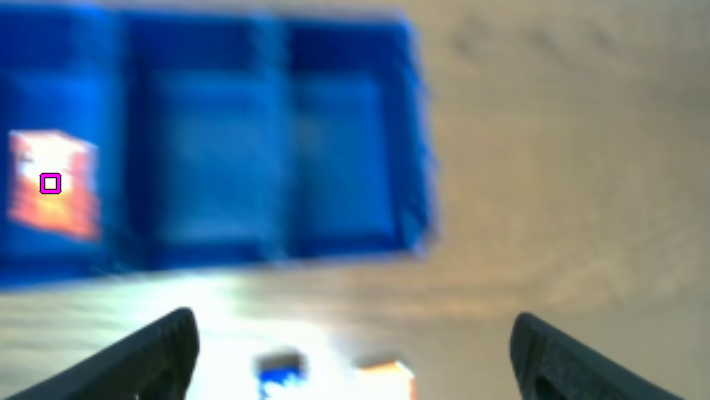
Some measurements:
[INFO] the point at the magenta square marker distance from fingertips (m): 0.258
